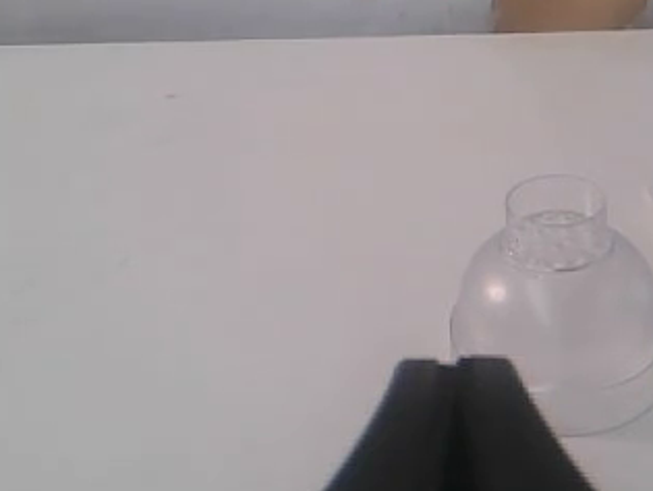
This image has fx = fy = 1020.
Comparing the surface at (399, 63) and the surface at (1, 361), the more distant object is the surface at (399, 63).
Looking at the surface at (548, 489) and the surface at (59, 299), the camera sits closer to the surface at (548, 489).
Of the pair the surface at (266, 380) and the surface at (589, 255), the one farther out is the surface at (266, 380).
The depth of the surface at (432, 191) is 0.548m.
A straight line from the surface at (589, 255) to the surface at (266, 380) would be 0.145m long.
